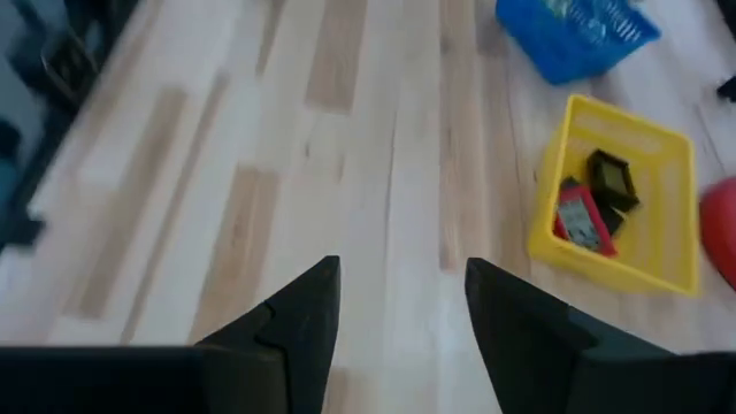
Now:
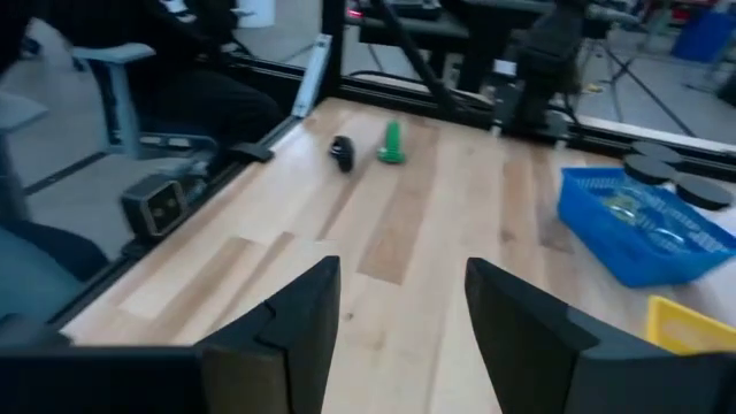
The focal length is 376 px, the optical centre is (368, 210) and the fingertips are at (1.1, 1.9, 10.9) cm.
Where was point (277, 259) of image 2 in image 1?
[220, 107]
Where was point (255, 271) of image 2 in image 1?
[200, 128]
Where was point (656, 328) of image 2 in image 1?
[570, 125]
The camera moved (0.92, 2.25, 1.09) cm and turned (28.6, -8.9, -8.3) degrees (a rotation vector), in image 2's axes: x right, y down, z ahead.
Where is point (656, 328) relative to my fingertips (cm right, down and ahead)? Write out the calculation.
Match in image 1: (570, 125)
Lens distortion: small, but the parallax is too slight for a reliable depth
Depth: about 26.6 cm
Right of the camera: about 20.7 cm
Down from the camera: about 8.5 cm
From the fingertips = (right, down, depth) - fingertips = (20.7, 8.5, 26.6) - (1.1, 1.9, 10.9) = (19.6, 6.6, 15.7) cm
Between the fingers? no
